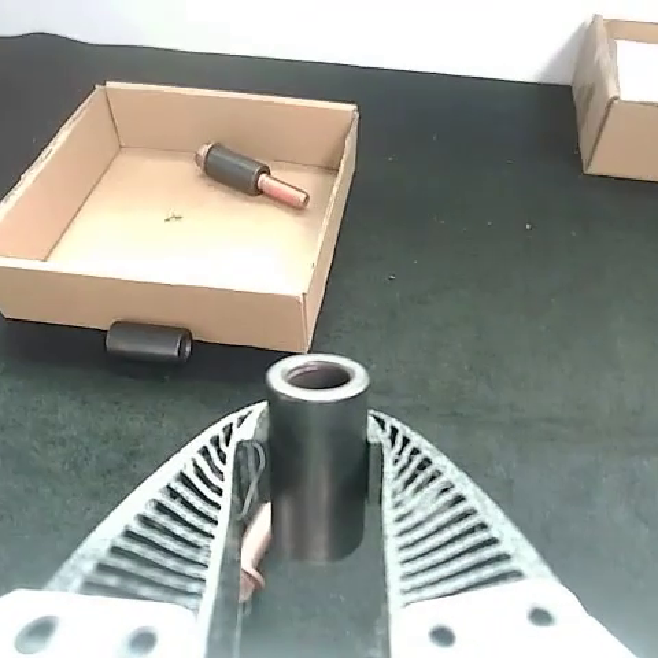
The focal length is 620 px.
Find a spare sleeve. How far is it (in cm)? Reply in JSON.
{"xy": [147, 339], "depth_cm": 28.9}
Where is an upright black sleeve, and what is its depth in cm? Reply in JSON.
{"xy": [317, 480], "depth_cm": 11.5}
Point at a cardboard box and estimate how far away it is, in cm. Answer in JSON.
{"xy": [141, 298], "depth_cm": 28.4}
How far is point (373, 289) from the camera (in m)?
0.33
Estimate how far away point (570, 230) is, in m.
0.36
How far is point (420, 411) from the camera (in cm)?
28.0
